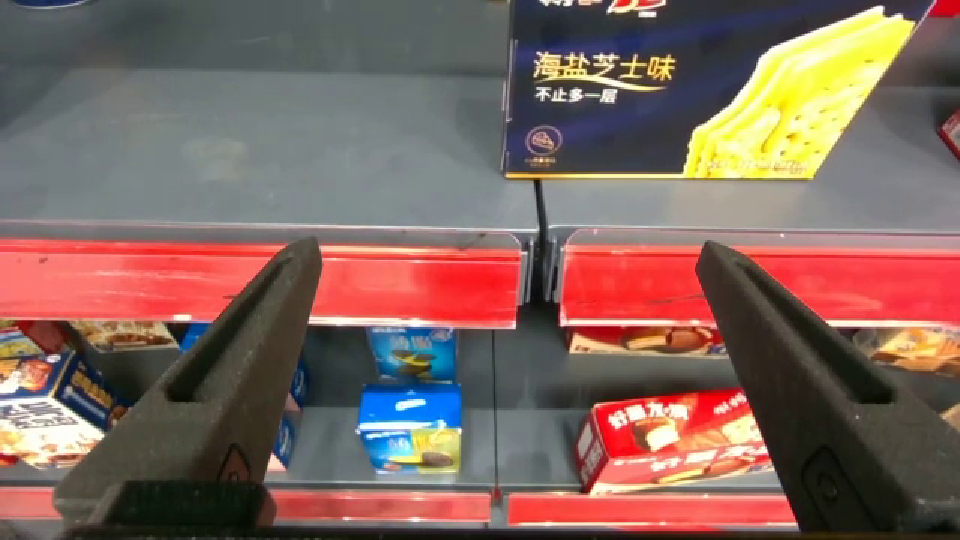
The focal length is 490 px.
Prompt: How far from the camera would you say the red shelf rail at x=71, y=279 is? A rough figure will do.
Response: 23 cm.

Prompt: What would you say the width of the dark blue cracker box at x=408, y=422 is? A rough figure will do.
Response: 9 cm.

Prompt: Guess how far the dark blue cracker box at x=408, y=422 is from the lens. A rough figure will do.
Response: 45 cm.

